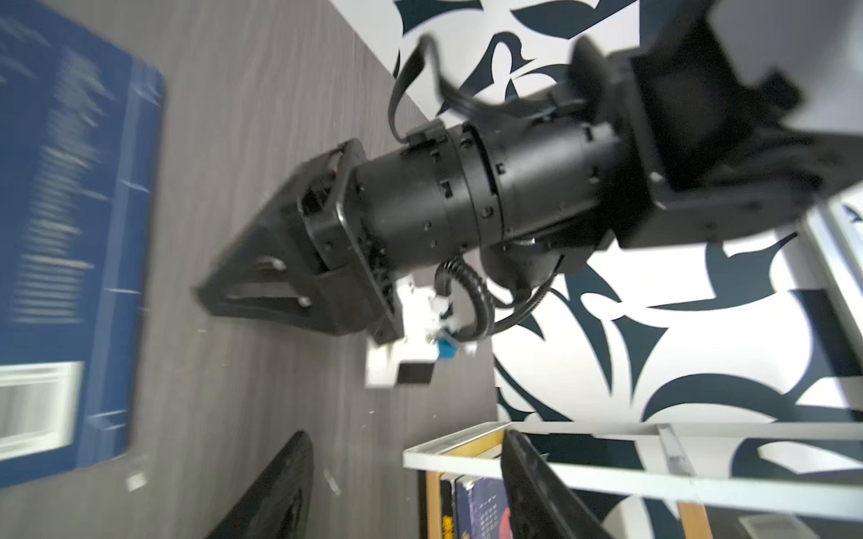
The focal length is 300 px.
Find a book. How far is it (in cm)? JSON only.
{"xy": [79, 92], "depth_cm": 13.8}
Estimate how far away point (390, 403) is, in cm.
28.0
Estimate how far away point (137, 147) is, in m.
0.155
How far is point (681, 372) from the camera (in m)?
0.401
